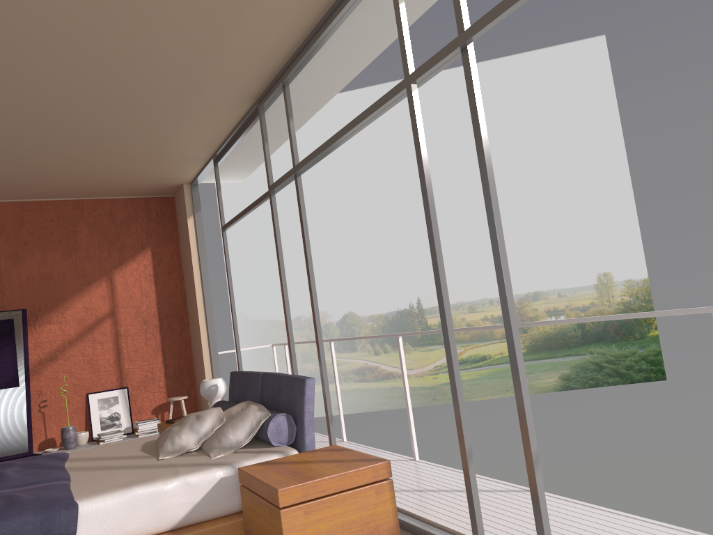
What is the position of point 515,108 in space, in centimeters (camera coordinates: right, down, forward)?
(601, -601, 2331)

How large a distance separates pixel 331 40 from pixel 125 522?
10.5 feet

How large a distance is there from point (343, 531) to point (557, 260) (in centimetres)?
2133

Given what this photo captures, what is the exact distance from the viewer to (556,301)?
22.6 meters

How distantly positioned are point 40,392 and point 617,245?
66.1 ft

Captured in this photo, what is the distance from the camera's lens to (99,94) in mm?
4601

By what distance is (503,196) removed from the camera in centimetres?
2324

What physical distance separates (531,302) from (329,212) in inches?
336

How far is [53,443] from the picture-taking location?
701cm

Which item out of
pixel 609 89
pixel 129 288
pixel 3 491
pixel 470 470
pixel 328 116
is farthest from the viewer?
pixel 328 116

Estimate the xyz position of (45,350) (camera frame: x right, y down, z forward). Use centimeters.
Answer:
(-358, 96, 711)

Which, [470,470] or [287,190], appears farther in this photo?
[287,190]

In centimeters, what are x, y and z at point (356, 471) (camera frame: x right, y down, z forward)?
(0, 93, 282)

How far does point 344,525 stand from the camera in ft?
9.03

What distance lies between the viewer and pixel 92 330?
7.35m

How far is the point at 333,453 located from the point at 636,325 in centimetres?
2133

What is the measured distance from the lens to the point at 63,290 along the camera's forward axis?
7271 millimetres

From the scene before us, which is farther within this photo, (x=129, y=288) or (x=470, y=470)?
(x=129, y=288)

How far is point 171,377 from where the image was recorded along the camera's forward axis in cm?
768

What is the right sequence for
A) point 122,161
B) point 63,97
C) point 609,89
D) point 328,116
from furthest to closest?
point 328,116 → point 609,89 → point 122,161 → point 63,97

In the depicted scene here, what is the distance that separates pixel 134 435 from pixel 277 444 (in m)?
4.21

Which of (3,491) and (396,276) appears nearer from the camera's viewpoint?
(3,491)

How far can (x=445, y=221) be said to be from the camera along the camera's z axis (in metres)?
23.7
